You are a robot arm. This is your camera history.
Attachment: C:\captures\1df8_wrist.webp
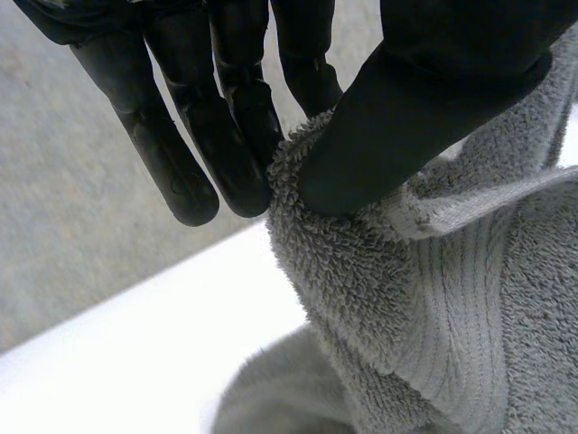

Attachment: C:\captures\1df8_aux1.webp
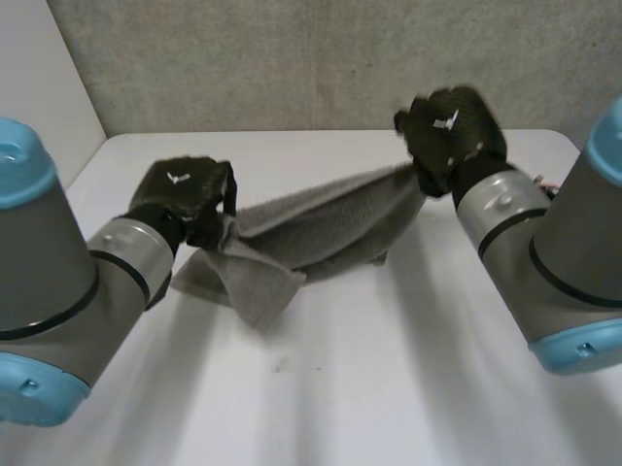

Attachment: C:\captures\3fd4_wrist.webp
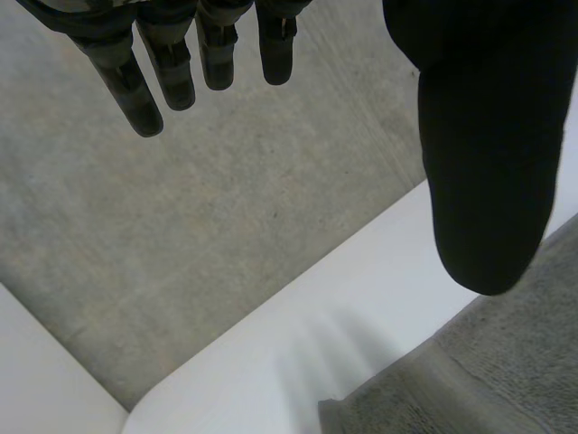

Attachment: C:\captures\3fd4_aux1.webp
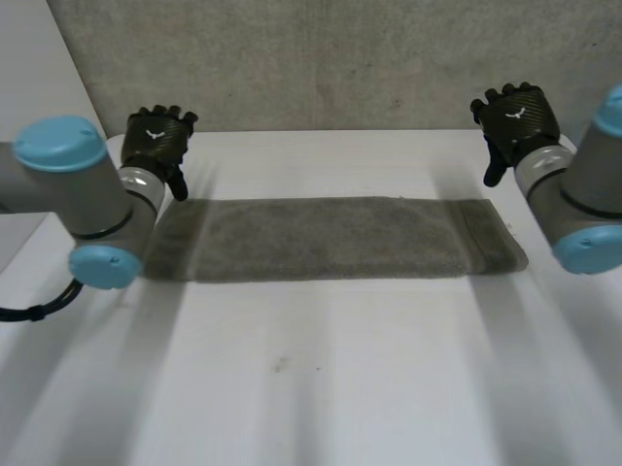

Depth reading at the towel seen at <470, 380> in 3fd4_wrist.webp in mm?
235 mm
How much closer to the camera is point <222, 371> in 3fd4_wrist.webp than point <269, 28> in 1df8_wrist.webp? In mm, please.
234 mm
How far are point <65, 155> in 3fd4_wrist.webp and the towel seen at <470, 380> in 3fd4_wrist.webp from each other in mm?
537 mm
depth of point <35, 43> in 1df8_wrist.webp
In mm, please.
546 mm
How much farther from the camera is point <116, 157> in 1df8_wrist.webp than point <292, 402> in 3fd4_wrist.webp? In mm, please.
307 mm
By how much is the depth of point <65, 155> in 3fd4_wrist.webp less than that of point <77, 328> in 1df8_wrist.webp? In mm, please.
102 mm
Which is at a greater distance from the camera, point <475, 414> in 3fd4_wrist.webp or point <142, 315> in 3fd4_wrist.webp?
point <142, 315> in 3fd4_wrist.webp
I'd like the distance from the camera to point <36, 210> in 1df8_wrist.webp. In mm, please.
590 mm
